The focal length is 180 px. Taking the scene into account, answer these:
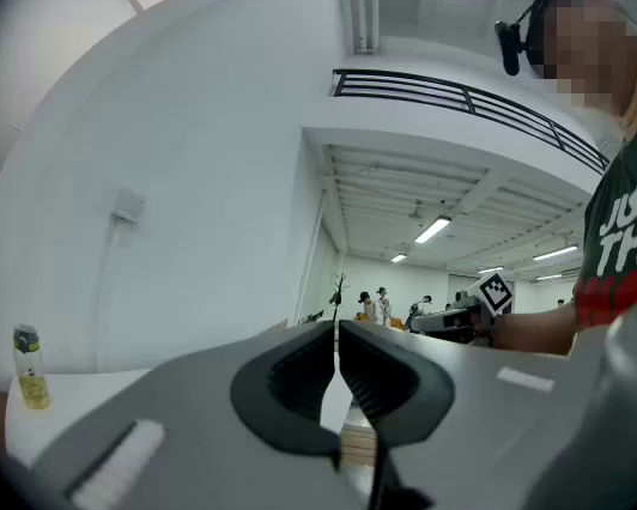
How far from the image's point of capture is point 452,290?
17.604ft

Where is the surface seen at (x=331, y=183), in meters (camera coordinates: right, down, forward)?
(0.153, -0.936, 2.248)

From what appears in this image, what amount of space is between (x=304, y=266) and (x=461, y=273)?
6.08 metres

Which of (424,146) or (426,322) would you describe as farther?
(424,146)

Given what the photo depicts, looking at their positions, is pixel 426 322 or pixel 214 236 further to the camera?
pixel 214 236

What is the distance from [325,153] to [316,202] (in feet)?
2.13

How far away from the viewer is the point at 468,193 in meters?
1.76

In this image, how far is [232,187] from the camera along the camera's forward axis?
81.5 centimetres

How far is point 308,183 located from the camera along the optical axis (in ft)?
5.86

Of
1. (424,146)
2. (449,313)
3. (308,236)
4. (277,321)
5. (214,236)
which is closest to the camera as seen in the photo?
(449,313)

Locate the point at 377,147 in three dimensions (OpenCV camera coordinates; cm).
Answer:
(50.0, -92.8, 134.2)

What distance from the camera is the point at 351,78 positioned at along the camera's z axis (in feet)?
5.08

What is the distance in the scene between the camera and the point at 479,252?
357.3cm

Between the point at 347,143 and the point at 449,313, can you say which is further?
the point at 347,143

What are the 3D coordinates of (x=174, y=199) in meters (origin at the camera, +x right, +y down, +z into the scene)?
(-0.519, -0.184, 0.546)

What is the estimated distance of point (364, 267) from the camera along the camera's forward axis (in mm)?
5928

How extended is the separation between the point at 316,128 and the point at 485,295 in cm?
158.1

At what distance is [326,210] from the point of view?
3026 millimetres

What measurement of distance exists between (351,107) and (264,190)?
42.63 inches

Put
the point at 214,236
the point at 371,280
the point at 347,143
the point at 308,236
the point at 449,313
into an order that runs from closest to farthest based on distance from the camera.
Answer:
the point at 449,313, the point at 214,236, the point at 347,143, the point at 308,236, the point at 371,280

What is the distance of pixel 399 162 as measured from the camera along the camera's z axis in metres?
1.74

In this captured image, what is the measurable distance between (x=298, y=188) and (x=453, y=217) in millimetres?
2238

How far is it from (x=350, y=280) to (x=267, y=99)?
559.1 centimetres
